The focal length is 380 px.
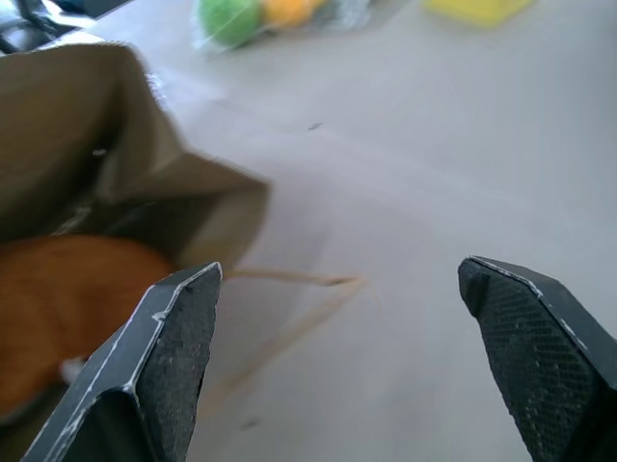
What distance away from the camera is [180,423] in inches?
2.76

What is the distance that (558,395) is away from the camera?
65 millimetres

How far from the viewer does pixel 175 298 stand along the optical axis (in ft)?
0.23

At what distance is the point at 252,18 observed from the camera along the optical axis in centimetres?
43.6

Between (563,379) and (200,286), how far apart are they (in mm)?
72

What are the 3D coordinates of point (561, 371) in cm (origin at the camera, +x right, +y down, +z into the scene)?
(4.4, 2.4, 6.4)

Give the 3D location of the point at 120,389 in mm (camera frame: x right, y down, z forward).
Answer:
(-27, 24, 56)

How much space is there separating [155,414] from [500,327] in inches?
2.87

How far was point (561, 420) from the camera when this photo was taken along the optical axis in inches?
2.54

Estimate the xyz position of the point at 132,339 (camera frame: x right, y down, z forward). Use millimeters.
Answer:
(-29, 18, 64)

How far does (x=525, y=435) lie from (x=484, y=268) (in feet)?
0.12

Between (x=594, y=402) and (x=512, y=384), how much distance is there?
23mm

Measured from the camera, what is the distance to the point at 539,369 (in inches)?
2.76

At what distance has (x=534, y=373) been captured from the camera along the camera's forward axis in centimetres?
7.2

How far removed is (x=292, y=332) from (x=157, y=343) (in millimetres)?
160

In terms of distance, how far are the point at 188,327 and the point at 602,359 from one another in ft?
0.23

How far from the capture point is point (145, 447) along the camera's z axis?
0.199 ft

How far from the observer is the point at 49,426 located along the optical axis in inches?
2.15
